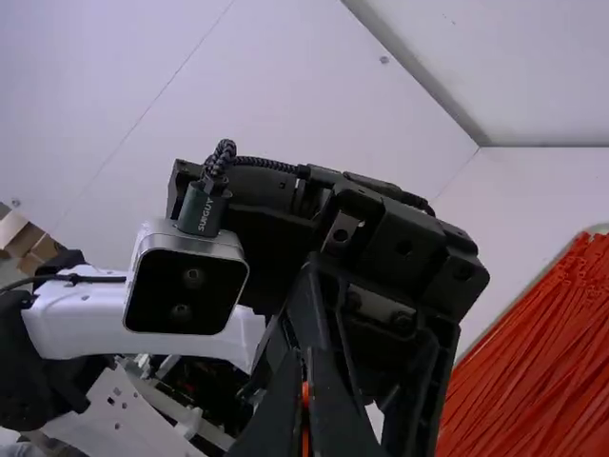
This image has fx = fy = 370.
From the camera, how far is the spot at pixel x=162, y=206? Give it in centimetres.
80.7cm or so.
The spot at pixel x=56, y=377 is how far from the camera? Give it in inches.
11.8in from the camera.
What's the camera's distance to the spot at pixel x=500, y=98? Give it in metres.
It's 0.702m away.
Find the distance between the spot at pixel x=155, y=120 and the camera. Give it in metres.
Roughly 0.767m.
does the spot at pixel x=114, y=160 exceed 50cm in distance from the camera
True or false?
True.
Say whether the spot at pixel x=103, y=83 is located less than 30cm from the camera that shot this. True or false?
False.
